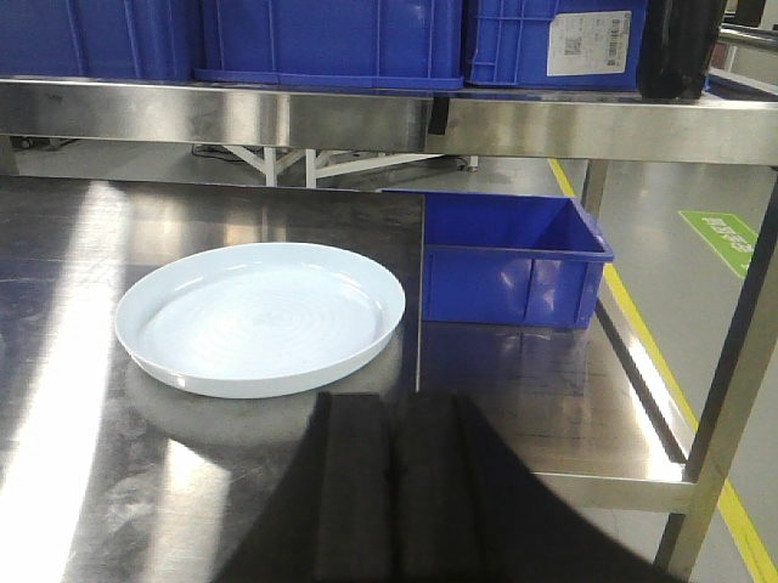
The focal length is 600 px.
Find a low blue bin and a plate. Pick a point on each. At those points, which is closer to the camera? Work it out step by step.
Low blue bin: at (349, 43), depth ≈ 75.5 cm
Plate: at (252, 321), depth ≈ 40.0 cm
Comparison: 40.0 < 75.5
Answer: plate
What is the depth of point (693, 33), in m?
0.646
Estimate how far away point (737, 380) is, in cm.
69.9
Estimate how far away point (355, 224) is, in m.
0.566
